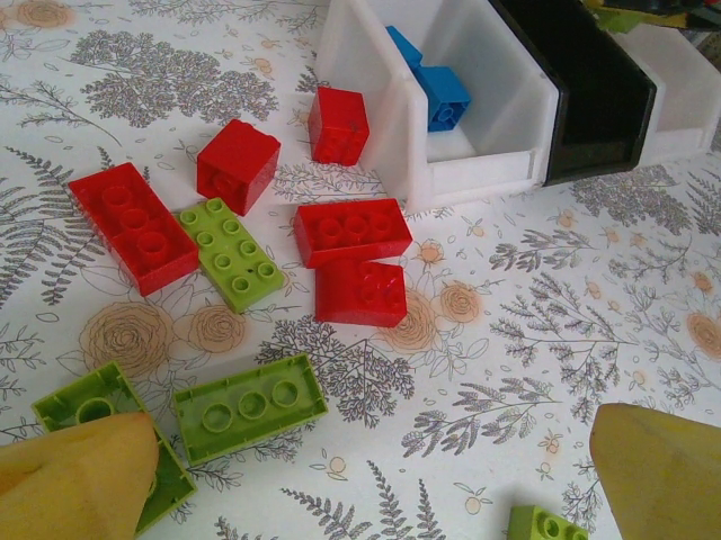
If this image were displayed mirrored, would the loose lime brick at (85, 407) show up on the right or left half? Format: JSON
Answer:
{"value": "right"}
Suppose the loose lime brick at (85, 407) moved straight down the image without any sideways drift. Would it end up in the left half of the frame? Format: JSON
Answer:
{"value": "yes"}
Assuming grippers parked at each side edge of the image and the closer one picks things up, will the right gripper pick up the lime six-stud brick at (248, 407)? Format: JSON
Answer:
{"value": "no"}
Which way, right or left, should you tell someone standing in front of the camera and facing it to turn so the lime six-stud brick at (248, 407) is straight ahead? Format: JSON
Answer:
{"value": "right"}
